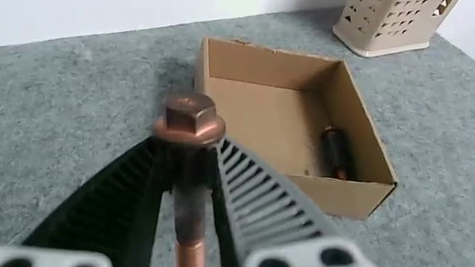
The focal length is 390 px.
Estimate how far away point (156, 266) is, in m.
0.27
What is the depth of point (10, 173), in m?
0.30
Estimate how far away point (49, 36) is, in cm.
41.6
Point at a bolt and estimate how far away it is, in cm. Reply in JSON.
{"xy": [190, 119], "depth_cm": 10.9}
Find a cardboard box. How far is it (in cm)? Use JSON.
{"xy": [267, 63], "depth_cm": 41.0}
